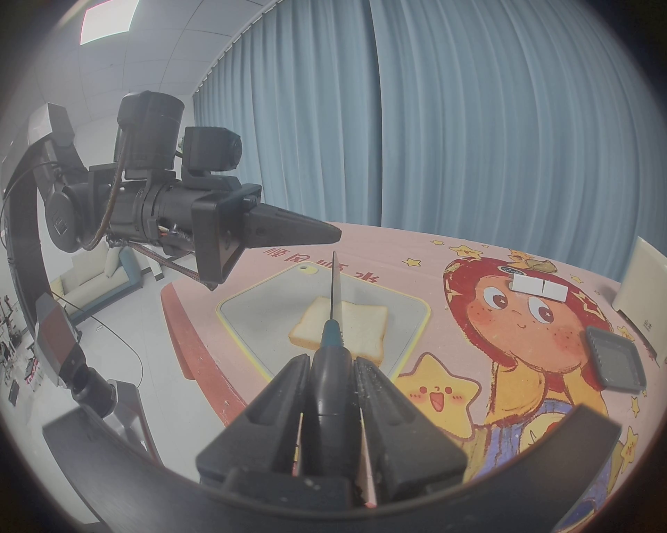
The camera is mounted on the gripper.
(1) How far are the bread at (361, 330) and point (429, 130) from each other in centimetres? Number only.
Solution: 103.6
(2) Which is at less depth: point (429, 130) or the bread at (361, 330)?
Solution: bread at (361, 330)
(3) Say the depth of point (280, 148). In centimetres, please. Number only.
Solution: 129.3
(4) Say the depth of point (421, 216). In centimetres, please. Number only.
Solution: 91.5
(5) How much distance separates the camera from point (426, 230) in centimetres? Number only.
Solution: 94.3
